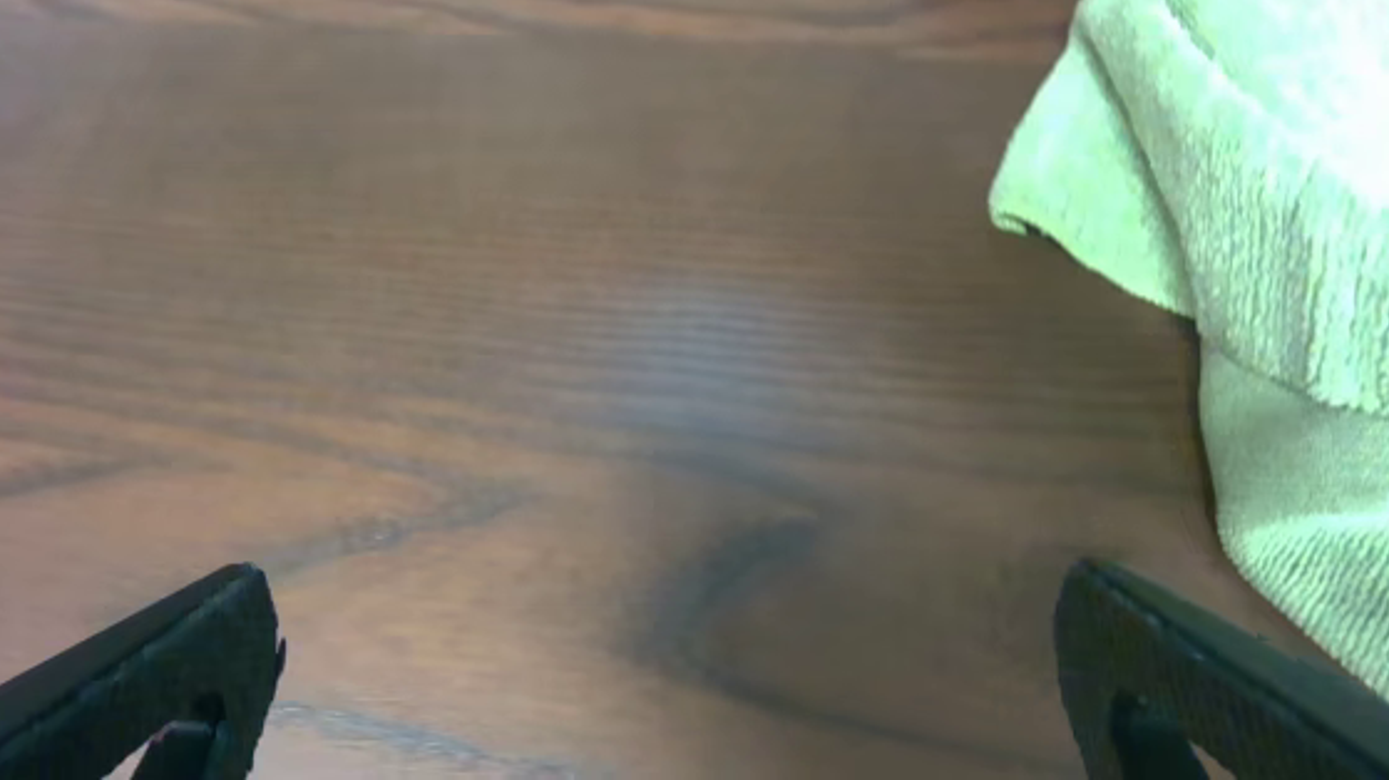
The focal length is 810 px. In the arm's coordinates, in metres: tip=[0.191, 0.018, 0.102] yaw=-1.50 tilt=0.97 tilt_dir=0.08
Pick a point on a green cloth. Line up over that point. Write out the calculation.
Green cloth: pixel (1233, 157)
Where the gripper would land: (664, 720)
Gap right in the picture ~ 0.142 m
Gap up in the picture ~ 0.120 m
Picture right, in the arm's axes = (cos(yaw), sin(yaw)) = (cos(-1.50), sin(-1.50)) = (0.071, -0.997)
Picture up, in the arm's axes = (-sin(yaw), cos(yaw)) = (0.997, 0.071)
Move = gap right * picture right + gap up * picture up = 0.142 * (0.071, -0.997) + 0.120 * (0.997, 0.071) = (0.130, -0.133) m
Goal = tip + move = (0.191, 0.018) + (0.130, -0.133) = (0.321, -0.115) m
Length of the move = sqrt(0.130**2 + (-0.133)**2) = 0.186 m
Lined up before the move (within 0.02 m)? 0.186 >= 0.02, so no
